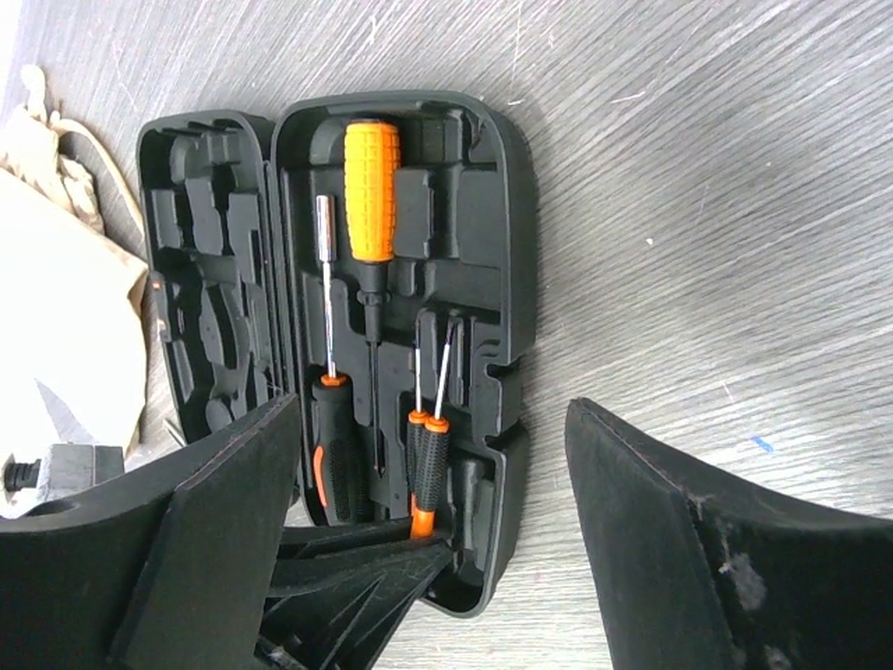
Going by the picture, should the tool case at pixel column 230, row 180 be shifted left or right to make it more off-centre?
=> left
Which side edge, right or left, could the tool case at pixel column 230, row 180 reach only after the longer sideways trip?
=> right
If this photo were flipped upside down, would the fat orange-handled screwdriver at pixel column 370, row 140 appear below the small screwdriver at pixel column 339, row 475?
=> yes
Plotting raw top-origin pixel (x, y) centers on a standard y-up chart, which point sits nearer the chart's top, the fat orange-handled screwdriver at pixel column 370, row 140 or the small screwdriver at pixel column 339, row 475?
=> the small screwdriver
